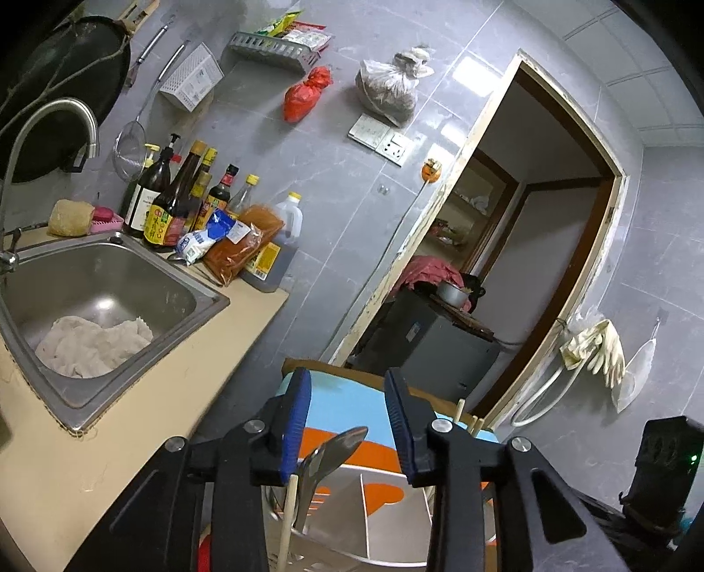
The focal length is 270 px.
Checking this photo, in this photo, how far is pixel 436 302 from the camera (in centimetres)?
147.8

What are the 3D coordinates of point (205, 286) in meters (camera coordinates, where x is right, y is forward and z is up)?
(-0.293, 0.502, 0.042)

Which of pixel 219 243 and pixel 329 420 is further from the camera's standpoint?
pixel 219 243

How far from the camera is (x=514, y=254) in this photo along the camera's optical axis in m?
1.581

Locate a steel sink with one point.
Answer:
[101, 286]

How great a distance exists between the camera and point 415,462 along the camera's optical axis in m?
0.068

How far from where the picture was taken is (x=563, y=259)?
1.096 metres

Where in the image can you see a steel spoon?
[330,458]

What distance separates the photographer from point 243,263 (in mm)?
593

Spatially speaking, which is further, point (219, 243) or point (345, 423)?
point (219, 243)

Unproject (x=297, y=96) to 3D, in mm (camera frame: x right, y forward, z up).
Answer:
(-127, 519, 526)

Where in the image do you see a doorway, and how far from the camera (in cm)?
(528, 264), 139.5 cm

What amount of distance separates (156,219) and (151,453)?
0.501 metres

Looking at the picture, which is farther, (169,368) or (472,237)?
(472,237)

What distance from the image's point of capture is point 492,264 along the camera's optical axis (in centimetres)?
179.4

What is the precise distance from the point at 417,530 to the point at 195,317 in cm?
42.6

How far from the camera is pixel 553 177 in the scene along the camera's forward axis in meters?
1.364

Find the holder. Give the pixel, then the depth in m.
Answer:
[387,519], 0.178 m

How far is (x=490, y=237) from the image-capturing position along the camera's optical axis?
187.3 cm

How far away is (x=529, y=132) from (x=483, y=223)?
2.908ft

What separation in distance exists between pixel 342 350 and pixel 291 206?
1.459 feet
